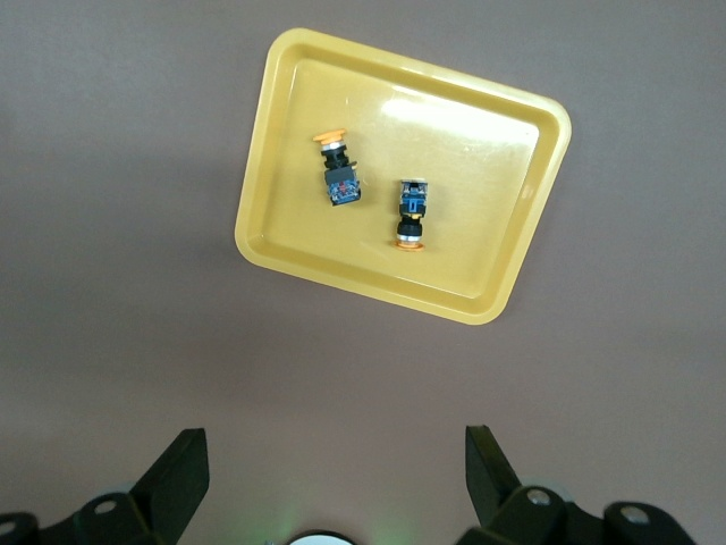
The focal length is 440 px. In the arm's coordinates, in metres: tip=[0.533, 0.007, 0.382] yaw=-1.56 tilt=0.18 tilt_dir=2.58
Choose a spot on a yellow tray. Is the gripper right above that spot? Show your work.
Yellow tray: at (477, 158)
Going straight down, the gripper lands at: (384, 238)
Offset right in the picture ≈ 0.105 m
Offset up in the picture ≈ 0.094 m
Picture right, in the arm's axes = (cos(yaw), sin(yaw)) = (cos(-1.56), sin(-1.56)) = (0.011, -1.000)
Picture up, in the arm's axes = (-sin(yaw), cos(yaw)) = (1.000, 0.011)
Move = offset right * picture right + offset up * picture up = 0.105 * (0.011, -1.000) + 0.094 * (1.000, 0.011) = (0.095, -0.104) m
Target = tip + move = (0.533, 0.007) + (0.095, -0.104) = (0.628, -0.097) m
Distance to move = sqrt(0.095^2 + (-0.104)^2) = 0.141 m
Lined up (within 0.02 m)? 0.141 >= 0.02, so no
